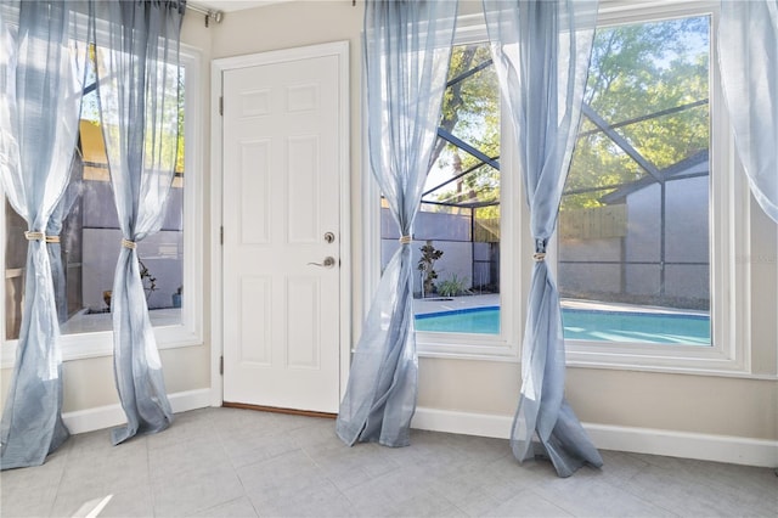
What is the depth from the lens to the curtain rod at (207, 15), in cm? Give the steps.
Opposite edges: (185, 5), (223, 18)
True size parallel to the image plane: about 25.2 cm
Size in pixels = sqrt((223 - 185)^2 + (18 - 5)^2) = 40 px
Focal length: about 450 px
Depth = focal length * true size / size in pixels = 450 * 25.2 / 40 = 283.5 cm
